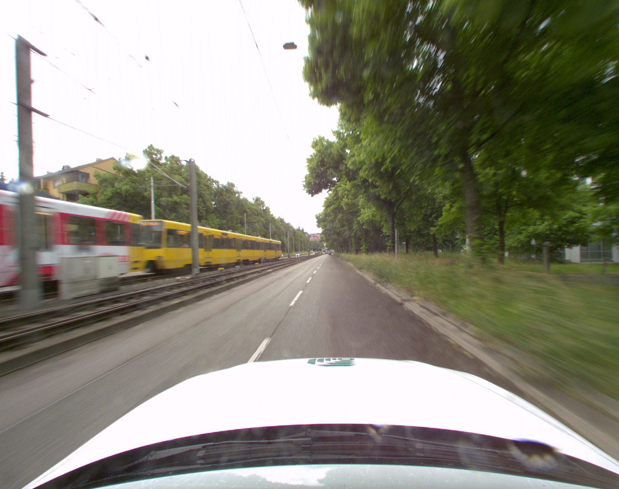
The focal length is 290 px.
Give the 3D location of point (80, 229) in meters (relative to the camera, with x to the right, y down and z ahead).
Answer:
(-9.19, -0.60, 12.26)

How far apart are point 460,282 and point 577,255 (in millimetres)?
34639

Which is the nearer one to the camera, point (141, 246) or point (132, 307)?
point (132, 307)

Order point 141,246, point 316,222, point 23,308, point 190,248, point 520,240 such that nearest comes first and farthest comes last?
point 23,308
point 141,246
point 190,248
point 520,240
point 316,222

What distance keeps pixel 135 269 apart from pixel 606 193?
2065cm

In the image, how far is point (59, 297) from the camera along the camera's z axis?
10338 mm

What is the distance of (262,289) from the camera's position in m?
11.7

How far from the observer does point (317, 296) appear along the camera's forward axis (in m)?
9.59

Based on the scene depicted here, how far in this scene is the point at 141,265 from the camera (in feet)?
52.1

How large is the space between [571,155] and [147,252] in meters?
18.1

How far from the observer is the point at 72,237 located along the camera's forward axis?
12.0m

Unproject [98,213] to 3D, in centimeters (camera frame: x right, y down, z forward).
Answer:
(-917, -134, 1319)

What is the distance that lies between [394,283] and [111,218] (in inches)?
514

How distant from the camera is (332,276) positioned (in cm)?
1682

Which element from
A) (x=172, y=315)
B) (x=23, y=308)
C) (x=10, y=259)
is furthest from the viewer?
(x=10, y=259)

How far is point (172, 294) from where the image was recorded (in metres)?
9.61

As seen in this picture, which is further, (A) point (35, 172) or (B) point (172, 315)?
(A) point (35, 172)

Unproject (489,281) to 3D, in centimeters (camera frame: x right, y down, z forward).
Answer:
(353, 72, 539)

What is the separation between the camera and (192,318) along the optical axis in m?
6.71

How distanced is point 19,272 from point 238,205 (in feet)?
201

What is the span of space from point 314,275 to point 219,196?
4988 centimetres

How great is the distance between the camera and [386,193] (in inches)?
466

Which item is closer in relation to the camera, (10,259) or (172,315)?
(172,315)
